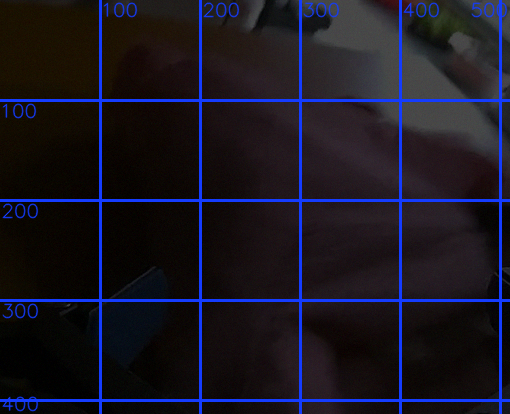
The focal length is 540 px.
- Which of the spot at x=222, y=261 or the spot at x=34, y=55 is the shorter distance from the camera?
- the spot at x=222, y=261
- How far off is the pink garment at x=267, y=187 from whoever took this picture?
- 198 mm
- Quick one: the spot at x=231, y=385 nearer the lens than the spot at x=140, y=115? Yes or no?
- yes
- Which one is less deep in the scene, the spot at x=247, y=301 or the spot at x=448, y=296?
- the spot at x=247, y=301
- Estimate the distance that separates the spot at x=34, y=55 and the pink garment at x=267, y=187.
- 174 mm
